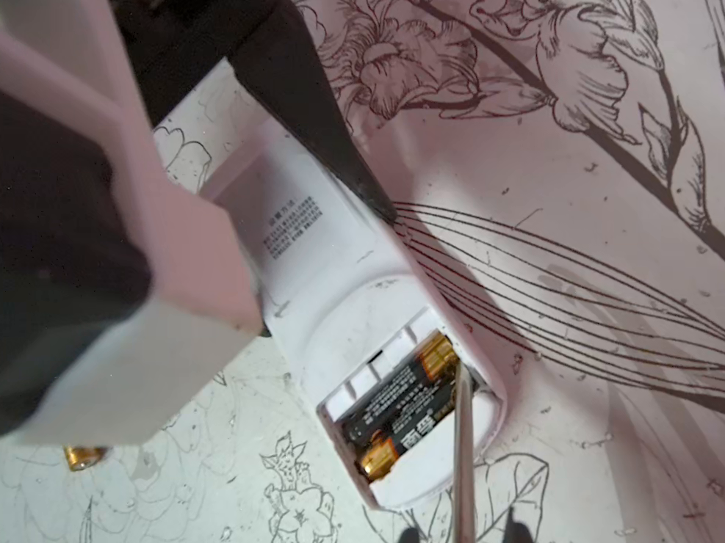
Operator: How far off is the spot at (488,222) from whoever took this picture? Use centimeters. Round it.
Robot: The estimated depth of the spot at (488,222) from the camera is 17cm.
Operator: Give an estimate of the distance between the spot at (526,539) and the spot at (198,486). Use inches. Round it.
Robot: Measured in 3D, the distance from the spot at (526,539) to the spot at (198,486) is 6in.
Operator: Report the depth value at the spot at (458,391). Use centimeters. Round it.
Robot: The camera sees the spot at (458,391) at a depth of 14cm.
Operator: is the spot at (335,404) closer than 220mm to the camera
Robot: Yes.
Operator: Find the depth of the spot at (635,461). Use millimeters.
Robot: The z-distance from the camera to the spot at (635,461) is 135mm.
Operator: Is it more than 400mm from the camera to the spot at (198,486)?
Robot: No.
